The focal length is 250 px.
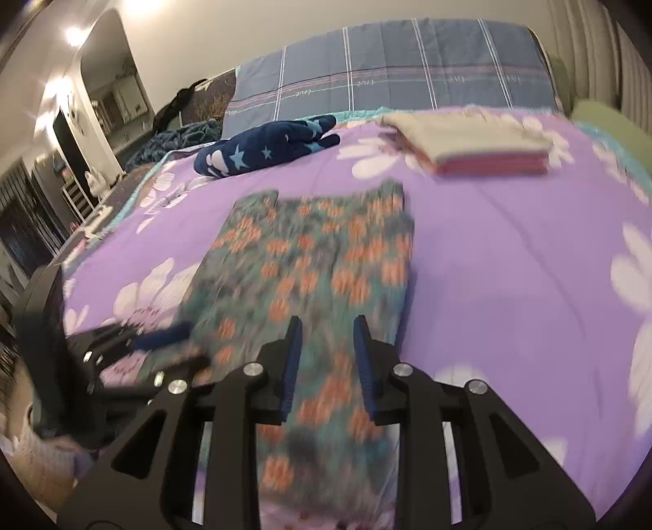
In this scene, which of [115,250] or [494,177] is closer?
[494,177]

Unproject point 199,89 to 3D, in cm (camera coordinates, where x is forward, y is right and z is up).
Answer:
(106.4, -74.0, 98.1)

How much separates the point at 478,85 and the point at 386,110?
40.4 cm

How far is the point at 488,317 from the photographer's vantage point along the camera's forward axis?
5.51 inches

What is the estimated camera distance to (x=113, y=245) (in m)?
0.497

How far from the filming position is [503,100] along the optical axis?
615mm

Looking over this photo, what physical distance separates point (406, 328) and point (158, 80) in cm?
217.5

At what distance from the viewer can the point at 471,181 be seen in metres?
0.252

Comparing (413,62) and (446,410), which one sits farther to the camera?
(413,62)

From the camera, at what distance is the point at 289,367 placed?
0.279 ft

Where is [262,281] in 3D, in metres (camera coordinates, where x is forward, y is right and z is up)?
(0.208, -0.055, -0.020)

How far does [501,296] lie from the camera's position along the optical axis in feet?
0.475

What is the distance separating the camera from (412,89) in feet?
2.432

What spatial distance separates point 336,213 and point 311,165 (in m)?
0.161

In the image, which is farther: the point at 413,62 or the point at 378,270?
the point at 413,62

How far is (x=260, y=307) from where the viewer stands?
0.189m

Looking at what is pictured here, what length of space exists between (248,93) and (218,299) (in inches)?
44.22

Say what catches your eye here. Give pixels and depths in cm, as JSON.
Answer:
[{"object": "garment", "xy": [318, 253], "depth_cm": 22.0}]
